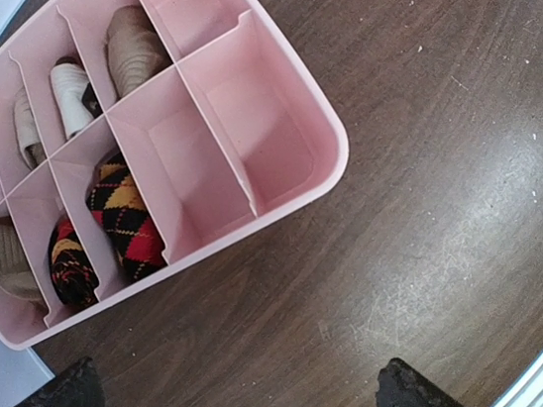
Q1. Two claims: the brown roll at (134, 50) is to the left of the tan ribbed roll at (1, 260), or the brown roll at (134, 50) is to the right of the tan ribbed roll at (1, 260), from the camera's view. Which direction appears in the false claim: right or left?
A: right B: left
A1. B

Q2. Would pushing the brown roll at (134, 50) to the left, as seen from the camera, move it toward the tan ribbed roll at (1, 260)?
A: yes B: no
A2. A

